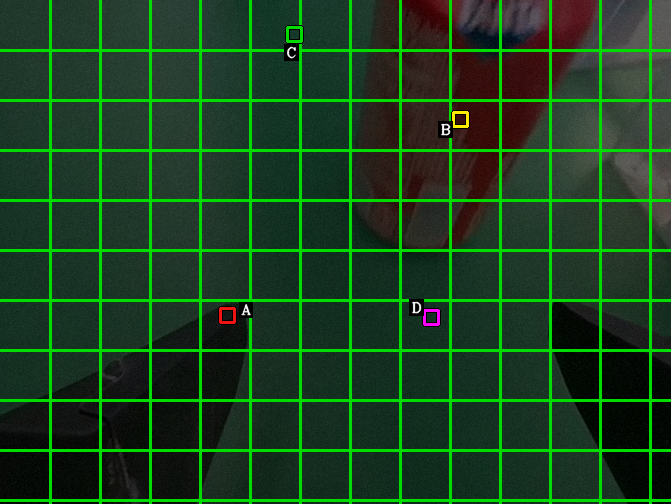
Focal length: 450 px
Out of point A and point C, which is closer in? point A
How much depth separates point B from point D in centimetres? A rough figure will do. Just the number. 5
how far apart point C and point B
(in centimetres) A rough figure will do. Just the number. 19
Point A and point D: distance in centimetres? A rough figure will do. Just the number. 11
